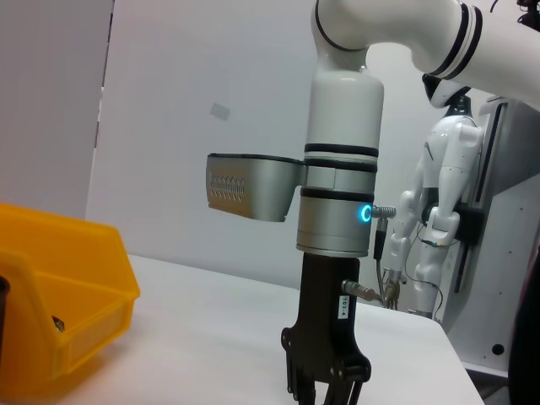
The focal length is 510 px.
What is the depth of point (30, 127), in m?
0.756
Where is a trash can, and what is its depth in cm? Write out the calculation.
Position in the image: (79, 279)
Opposite edges: (70, 218), (70, 387)
Size in the image = 387 − 218 = 169 px
Real size ≈ 16.1 cm
Distance from the camera = focal length × real size / size in the image = 510 × 16.1 / 169 = 48.6 cm
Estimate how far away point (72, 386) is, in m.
0.434
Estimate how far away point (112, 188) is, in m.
0.855
